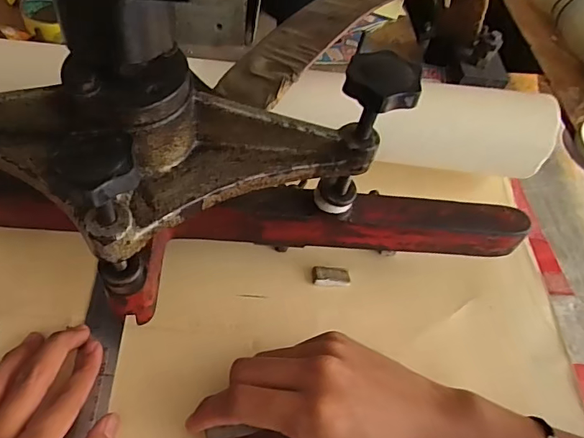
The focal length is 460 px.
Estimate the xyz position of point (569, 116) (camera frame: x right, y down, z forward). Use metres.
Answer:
(0.278, -0.105, 0.513)

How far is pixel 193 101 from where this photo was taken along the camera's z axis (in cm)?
21.8

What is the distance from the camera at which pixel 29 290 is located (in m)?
0.295

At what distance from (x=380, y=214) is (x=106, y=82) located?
0.182 meters

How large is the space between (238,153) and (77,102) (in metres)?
0.085

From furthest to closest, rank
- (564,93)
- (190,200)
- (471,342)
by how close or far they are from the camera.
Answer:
(564,93) → (471,342) → (190,200)

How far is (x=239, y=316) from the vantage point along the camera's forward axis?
31.5 centimetres

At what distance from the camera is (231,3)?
0.456m

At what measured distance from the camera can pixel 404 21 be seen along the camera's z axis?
1.911 ft

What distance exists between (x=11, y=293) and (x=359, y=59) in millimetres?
268

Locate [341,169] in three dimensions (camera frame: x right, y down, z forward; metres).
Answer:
(0.025, -0.027, 0.252)

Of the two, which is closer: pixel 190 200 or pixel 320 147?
pixel 190 200

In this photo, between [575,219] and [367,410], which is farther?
[575,219]

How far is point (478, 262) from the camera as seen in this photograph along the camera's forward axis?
37.5cm

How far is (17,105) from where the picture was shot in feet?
0.700

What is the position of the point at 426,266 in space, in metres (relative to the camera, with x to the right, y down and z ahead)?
(0.099, 0.036, 0.364)

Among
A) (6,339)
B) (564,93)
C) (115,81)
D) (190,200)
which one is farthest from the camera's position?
(564,93)

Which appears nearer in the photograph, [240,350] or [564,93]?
[240,350]

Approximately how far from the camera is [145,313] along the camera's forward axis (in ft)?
0.845

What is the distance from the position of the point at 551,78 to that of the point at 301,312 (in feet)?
1.360

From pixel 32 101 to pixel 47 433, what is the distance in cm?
17.1

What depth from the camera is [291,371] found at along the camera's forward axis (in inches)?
9.58

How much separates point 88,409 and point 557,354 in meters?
0.311
